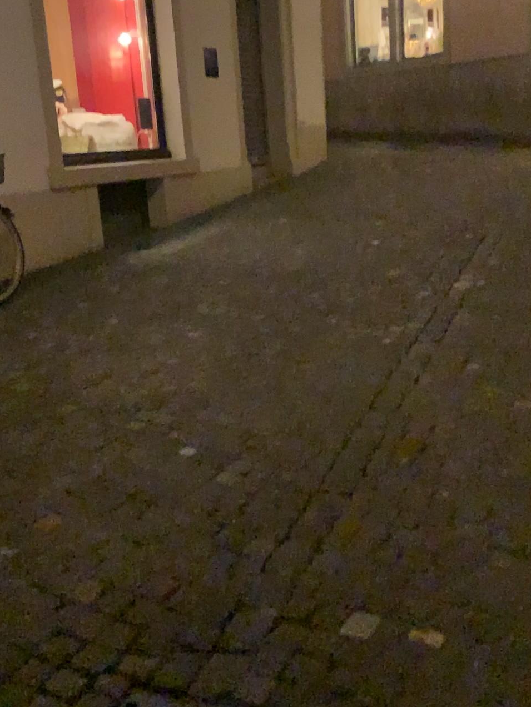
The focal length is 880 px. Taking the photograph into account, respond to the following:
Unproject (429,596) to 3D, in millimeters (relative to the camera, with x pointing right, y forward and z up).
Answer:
(442, 2398, -657)

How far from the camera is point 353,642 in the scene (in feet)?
7.42

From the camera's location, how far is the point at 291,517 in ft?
9.70

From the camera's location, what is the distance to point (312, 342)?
4663 mm

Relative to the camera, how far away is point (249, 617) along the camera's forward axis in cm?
244

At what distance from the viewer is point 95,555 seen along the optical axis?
2790mm

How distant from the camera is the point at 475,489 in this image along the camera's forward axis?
2953 millimetres

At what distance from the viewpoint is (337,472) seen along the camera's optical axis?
3.24 metres

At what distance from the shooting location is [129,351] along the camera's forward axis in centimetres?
467

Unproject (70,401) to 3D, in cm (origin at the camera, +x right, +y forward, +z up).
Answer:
(-89, 404, -22)

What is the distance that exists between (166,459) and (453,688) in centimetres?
166

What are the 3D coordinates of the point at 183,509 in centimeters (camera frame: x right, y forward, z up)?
(-28, 306, -54)

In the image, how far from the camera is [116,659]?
2.31m
